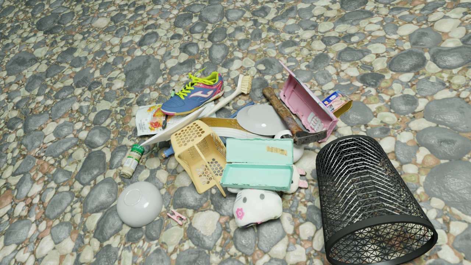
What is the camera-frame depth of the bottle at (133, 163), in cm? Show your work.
Edges: (139, 145), (124, 177)
Real size parallel to the image plane: about 11.6 cm
Size in the image = sqrt((139 - 124)^2 + (177 - 145)^2) = 35 px
Focal length: about 340 px
Depth = focal length * real size / size in the image = 340 * 11.6 / 35 = 112.7 cm
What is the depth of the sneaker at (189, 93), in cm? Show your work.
Edges: (160, 109), (221, 75)
Real size parallel to the image plane: about 23.3 cm
Size in the image = sqrt((221 - 160)^2 + (109 - 75)^2) = 70 px
Depth = focal length * real size / size in the image = 340 * 23.3 / 70 = 113.2 cm
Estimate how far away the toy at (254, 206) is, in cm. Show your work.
Edges: (232, 208), (282, 208)
Real size parallel to the image plane: about 13.4 cm
Size in the image = 282 - 232 = 50 px
Depth = focal length * real size / size in the image = 340 * 13.4 / 50 = 91.1 cm
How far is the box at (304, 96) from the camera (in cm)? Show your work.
Edges: (279, 61), (337, 123)
Real size parallel to the image plane: about 24.9 cm
Size in the image = sqrt((337 - 279)^2 + (123 - 61)^2) = 85 px
Depth = focal length * real size / size in the image = 340 * 24.9 / 85 = 99.6 cm
